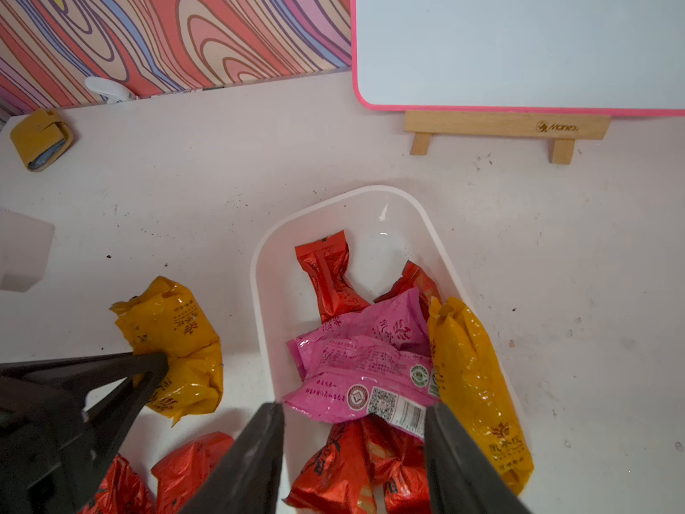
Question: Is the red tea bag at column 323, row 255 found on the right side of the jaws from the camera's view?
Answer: no

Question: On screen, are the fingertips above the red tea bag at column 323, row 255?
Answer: no

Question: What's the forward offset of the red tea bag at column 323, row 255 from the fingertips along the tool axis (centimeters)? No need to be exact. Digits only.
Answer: 19

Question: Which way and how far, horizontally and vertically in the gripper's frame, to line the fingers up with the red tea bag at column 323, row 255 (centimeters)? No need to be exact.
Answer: left: 4 and down: 4

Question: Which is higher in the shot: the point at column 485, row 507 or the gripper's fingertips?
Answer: the gripper's fingertips

